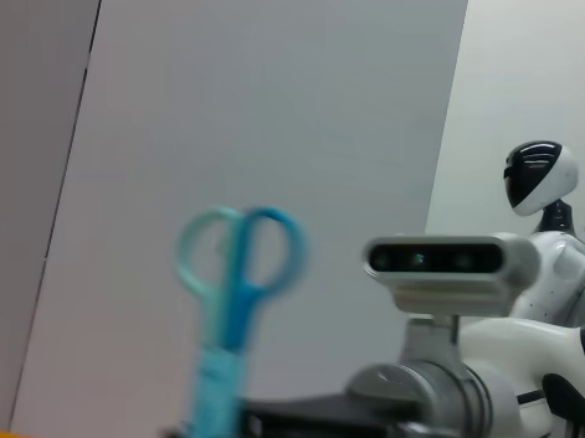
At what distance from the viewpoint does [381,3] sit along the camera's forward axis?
81.9 centimetres

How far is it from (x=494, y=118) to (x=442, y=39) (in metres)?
1.789

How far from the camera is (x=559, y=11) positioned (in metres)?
2.488

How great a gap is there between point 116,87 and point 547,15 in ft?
6.635

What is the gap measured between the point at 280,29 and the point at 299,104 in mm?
86

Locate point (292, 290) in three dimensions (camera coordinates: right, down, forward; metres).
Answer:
(0.000, 0.078, 0.815)

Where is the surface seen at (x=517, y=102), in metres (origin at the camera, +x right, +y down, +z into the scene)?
(0.751, -0.391, 2.510)

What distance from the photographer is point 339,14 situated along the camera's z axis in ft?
2.699

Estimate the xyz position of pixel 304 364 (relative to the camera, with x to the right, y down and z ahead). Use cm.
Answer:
(1.3, 15.6, 81.4)

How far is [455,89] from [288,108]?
182.9 centimetres

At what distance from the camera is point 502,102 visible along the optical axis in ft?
8.254

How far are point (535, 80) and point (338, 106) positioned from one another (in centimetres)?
187.5

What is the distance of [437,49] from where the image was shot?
2.672 ft

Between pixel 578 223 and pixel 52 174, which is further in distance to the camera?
pixel 578 223

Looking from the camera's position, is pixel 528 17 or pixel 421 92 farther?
pixel 528 17

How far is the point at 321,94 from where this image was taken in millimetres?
822

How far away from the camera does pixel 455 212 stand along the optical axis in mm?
2551

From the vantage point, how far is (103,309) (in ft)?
2.746

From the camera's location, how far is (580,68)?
8.151 feet

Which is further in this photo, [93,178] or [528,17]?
[528,17]

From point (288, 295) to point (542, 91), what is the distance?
6.377ft
